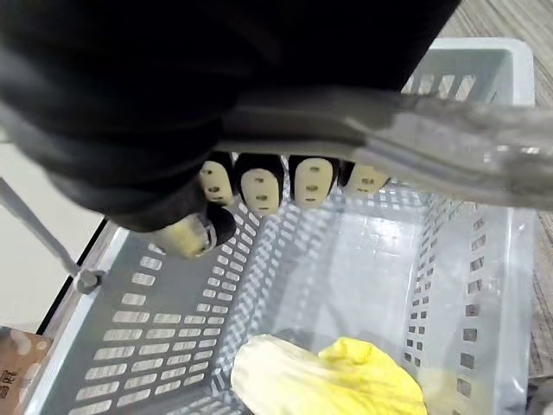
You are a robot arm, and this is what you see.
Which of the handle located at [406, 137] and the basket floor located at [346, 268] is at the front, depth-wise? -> The handle is nearer.
